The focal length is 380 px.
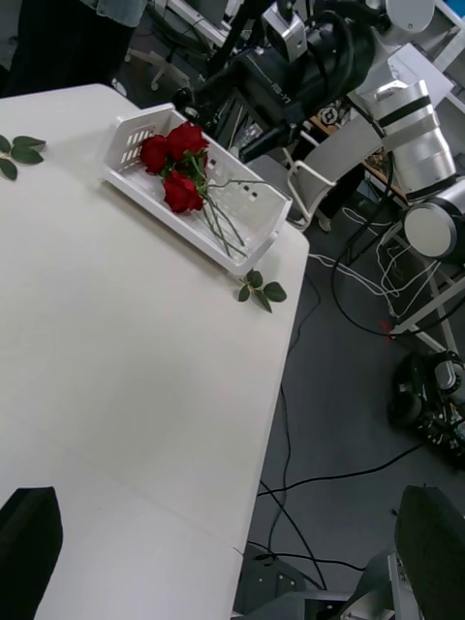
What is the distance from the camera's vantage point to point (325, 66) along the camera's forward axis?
0.425 metres

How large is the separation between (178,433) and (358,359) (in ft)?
6.964

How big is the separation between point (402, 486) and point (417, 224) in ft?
5.966

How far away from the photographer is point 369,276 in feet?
11.024

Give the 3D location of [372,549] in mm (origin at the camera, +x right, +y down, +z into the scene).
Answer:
(598, 1012, 1584)

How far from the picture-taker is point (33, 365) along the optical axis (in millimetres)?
443

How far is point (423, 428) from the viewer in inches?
82.88

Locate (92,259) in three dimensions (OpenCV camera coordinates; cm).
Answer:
(-21.8, -8.1, 60.0)

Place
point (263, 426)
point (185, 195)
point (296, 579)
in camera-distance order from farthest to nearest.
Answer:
point (296, 579)
point (185, 195)
point (263, 426)

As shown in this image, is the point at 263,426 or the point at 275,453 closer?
the point at 263,426

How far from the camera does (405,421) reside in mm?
2075

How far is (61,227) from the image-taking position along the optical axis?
0.606 meters

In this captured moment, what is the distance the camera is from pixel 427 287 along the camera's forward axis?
3.705m

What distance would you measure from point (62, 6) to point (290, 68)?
3.441ft

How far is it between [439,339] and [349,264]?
965mm

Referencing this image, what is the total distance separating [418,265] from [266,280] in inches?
147.92

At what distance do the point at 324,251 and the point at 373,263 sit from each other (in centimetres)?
75.5

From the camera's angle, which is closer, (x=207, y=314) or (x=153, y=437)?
(x=153, y=437)

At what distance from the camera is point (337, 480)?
5.611 ft

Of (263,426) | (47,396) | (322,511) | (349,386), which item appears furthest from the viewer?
(349,386)

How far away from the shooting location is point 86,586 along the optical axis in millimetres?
343

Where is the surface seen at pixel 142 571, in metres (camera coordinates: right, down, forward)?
(-0.087, 0.261, 0.375)

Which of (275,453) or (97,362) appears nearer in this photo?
(97,362)
